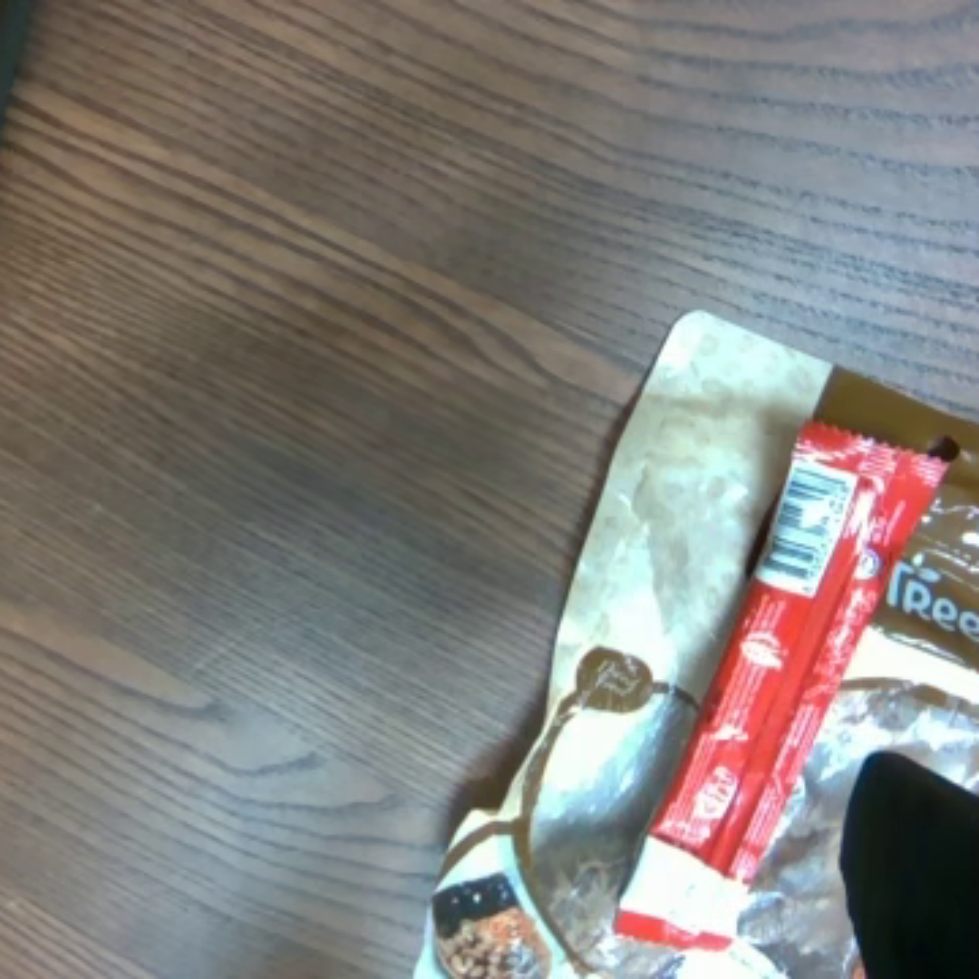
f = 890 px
> Someone sees this photo directly on a screen. Which half, left or right, should they look at to find the red stick pack @ <860, 485>?
Right
> To slide the red stick pack @ <860, 485> toward the centre of the photo, which side of it should you push on, left or right?
Right
